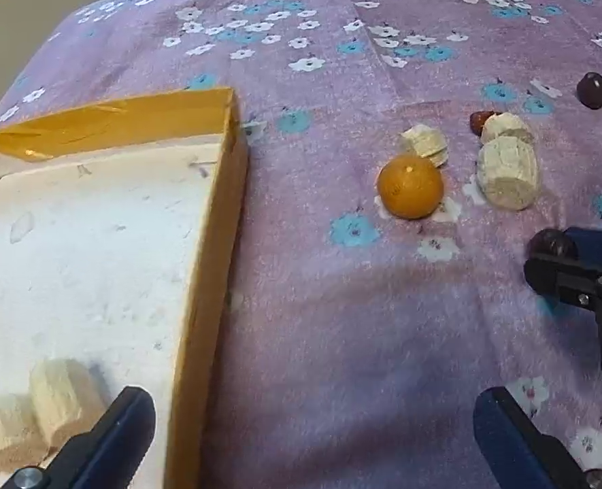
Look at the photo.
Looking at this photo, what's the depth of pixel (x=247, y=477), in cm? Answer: Its depth is about 14.4 cm.
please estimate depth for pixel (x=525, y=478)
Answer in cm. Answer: Estimated at 7.1 cm.
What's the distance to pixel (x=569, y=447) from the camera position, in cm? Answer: That's 13.0 cm.
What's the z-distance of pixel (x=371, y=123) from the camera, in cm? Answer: I'd estimate 25.0 cm.
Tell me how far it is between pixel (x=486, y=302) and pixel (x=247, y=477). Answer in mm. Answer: About 127 mm.
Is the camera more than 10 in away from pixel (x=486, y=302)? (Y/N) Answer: N.
